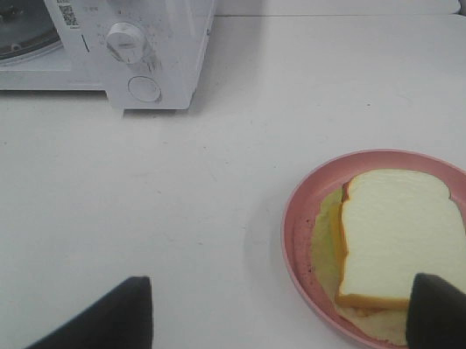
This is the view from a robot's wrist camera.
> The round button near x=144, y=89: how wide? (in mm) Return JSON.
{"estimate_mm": 35}
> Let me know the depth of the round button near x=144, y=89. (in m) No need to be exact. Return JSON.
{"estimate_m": 0.50}
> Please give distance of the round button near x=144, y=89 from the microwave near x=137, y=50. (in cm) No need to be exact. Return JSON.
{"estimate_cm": 6}
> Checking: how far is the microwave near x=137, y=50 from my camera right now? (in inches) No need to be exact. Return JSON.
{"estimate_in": 17}
